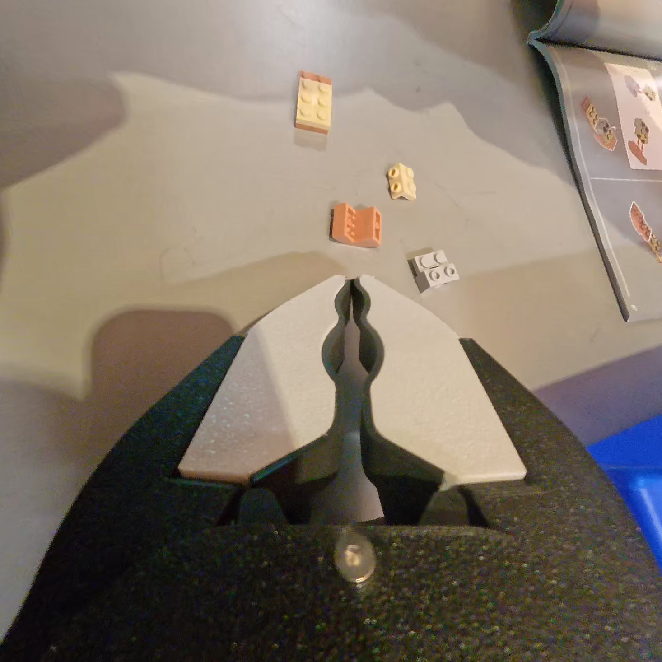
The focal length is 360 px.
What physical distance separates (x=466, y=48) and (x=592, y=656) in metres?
0.28

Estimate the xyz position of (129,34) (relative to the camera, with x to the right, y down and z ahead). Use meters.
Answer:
(-0.090, -0.135, 0.161)

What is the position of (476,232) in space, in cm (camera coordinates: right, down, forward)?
(7.6, -5.2, 18.0)

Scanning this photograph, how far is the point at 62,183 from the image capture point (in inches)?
5.63

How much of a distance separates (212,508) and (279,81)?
189 millimetres

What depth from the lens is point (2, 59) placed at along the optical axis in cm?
14.7

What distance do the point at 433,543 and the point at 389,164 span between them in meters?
0.17

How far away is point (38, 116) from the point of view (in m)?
0.15

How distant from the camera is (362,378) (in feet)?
0.50

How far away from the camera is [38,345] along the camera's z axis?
0.13m

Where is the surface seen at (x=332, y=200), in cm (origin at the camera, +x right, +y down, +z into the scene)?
(0.2, -6.2, 16.7)

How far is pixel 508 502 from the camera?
61 mm

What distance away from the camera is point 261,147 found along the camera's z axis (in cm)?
16.4

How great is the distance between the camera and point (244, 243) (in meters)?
0.15

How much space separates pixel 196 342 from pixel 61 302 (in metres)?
0.05

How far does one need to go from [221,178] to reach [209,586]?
0.490ft

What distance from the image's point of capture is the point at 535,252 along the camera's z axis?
18.5cm

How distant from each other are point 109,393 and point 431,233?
0.491 feet
